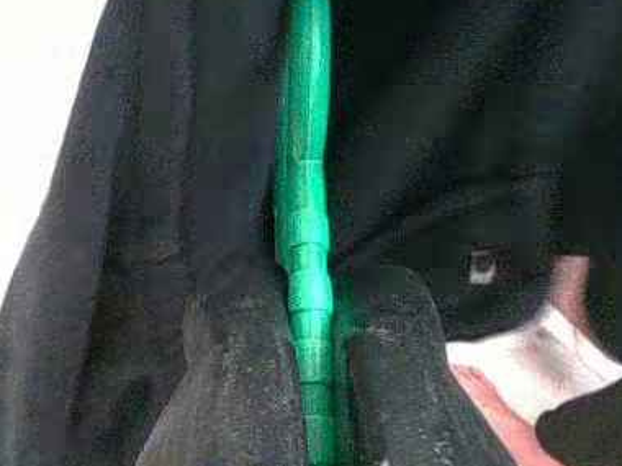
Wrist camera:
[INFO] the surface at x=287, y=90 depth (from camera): 10cm
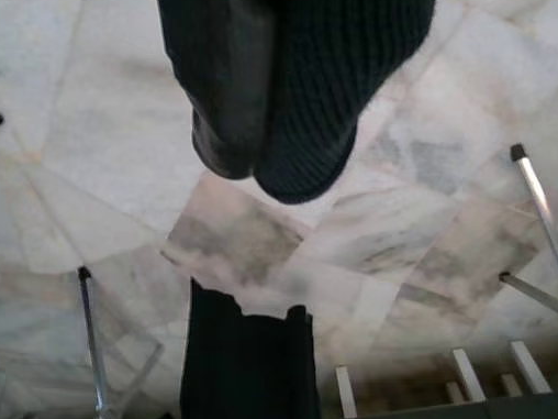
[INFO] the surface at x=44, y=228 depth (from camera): 97cm
